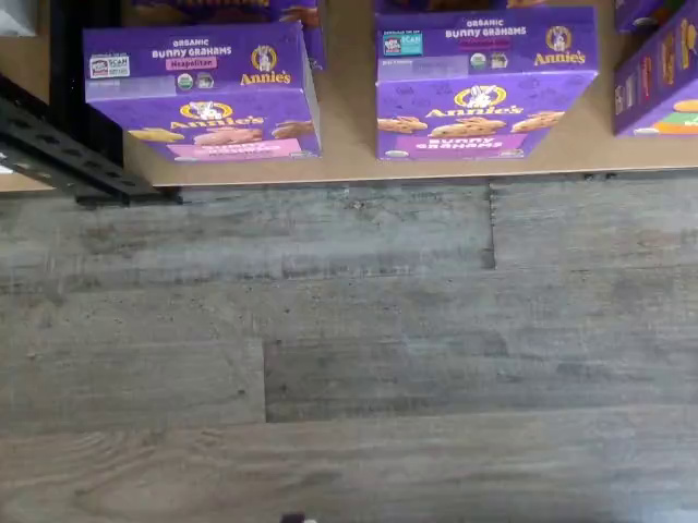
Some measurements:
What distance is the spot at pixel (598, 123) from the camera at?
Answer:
Approximately 61 centimetres
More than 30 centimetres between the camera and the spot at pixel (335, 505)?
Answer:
Yes
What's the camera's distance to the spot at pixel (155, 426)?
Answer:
Approximately 66 centimetres
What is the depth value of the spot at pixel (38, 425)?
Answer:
Approximately 67 centimetres
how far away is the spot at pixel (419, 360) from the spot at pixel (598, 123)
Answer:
Approximately 28 centimetres
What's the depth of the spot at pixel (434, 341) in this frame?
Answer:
Approximately 66 centimetres
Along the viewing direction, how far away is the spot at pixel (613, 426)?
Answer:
Approximately 65 centimetres
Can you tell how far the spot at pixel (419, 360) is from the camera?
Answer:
Approximately 66 centimetres
